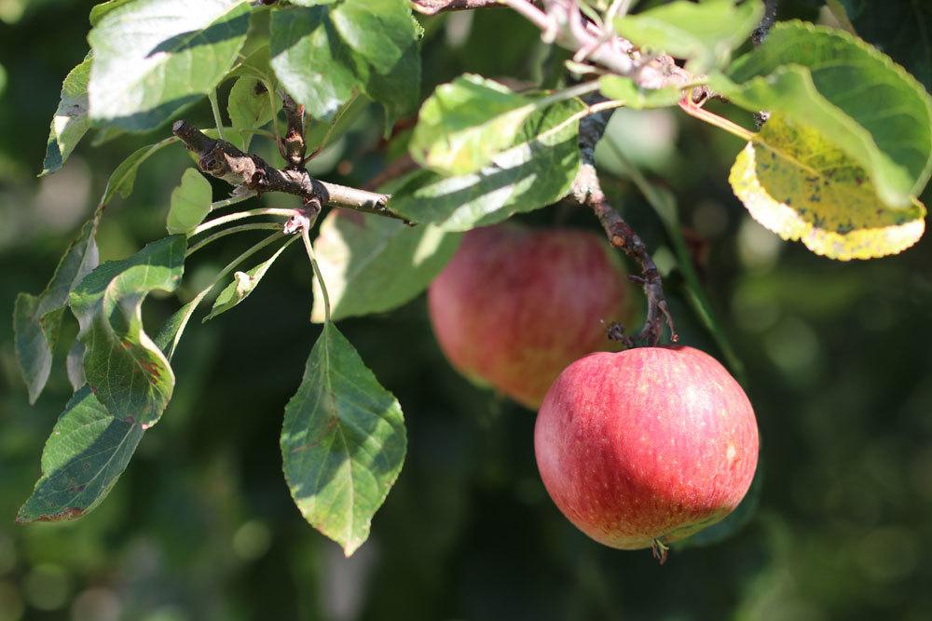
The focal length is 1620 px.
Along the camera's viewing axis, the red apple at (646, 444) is 495 mm out.
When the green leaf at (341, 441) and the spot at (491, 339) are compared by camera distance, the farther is the spot at (491, 339).
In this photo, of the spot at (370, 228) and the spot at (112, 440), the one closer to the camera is the spot at (112, 440).
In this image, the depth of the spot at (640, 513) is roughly 505 mm.
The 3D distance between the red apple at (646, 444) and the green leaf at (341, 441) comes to 98 mm.
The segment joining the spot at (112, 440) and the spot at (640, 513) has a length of 168 mm.
